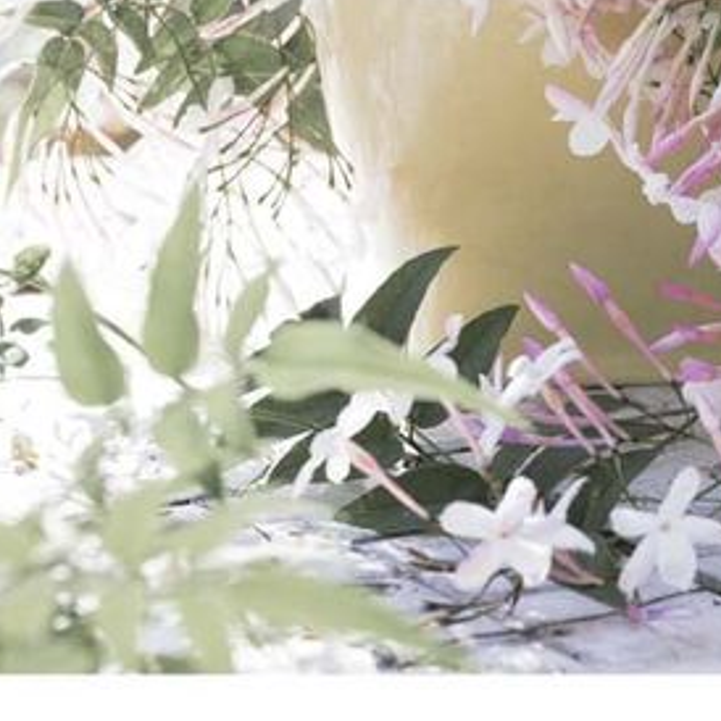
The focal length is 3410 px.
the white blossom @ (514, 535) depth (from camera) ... 84 centimetres
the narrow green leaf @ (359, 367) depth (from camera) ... 64 centimetres
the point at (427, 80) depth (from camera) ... 115 centimetres
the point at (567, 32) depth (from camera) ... 106 centimetres
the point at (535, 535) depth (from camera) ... 84 centimetres
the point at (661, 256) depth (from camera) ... 117 centimetres
